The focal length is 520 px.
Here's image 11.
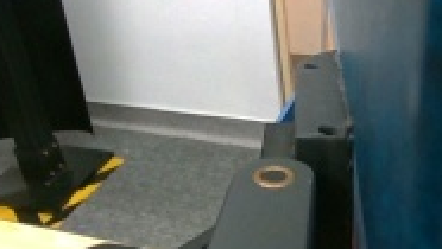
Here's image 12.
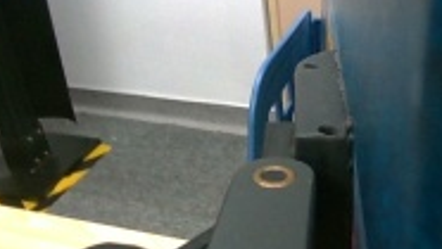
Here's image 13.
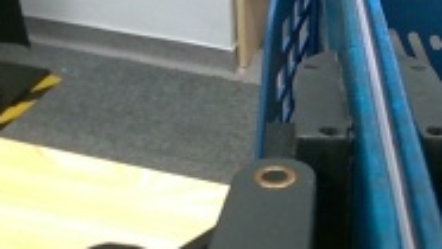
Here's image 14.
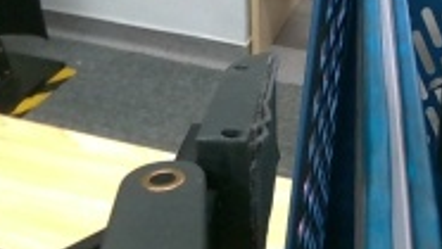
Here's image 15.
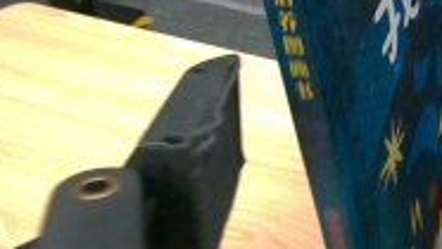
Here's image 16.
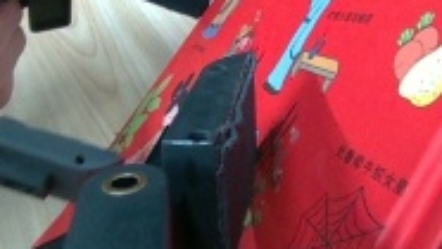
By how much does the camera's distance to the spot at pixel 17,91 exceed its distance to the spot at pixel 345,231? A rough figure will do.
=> 0.3 m.
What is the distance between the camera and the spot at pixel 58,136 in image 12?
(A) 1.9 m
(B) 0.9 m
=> A
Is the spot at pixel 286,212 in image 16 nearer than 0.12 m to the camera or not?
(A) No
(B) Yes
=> B
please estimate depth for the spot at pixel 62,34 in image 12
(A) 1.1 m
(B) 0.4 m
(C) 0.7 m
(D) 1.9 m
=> D
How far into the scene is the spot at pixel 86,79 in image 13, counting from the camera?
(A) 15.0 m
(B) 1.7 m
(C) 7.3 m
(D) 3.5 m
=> B
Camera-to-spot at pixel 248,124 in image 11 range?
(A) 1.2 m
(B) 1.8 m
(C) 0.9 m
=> B
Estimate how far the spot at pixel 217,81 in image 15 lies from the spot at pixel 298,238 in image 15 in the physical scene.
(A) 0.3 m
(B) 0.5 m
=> A
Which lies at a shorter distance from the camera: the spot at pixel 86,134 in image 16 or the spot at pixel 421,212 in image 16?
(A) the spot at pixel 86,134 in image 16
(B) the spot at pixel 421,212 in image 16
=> B
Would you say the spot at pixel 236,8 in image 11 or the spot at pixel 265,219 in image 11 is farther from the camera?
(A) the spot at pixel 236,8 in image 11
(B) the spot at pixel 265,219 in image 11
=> A
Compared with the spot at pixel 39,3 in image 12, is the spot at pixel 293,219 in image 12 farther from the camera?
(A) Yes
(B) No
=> B
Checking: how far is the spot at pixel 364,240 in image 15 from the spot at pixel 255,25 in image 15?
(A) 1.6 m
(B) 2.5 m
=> A
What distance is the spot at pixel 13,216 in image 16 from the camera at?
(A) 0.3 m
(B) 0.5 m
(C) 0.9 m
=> A
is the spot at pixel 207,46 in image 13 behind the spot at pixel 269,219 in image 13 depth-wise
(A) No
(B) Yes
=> B
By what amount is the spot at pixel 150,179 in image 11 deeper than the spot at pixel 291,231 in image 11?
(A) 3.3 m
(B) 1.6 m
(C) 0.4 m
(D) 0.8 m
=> B
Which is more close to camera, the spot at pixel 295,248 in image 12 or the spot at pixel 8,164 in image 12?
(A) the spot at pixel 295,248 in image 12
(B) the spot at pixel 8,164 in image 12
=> A
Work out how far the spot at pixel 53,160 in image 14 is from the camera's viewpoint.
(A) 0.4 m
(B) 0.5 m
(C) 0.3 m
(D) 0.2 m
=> B
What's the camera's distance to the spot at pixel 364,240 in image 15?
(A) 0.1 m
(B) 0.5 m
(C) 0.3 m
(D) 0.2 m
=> A
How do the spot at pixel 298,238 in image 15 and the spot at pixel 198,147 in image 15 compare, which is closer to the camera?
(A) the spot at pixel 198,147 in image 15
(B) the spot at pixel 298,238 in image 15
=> A
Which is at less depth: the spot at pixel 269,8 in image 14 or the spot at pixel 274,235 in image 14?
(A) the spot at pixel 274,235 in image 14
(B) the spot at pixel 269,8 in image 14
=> A
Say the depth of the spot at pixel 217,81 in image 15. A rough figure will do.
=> 0.1 m.
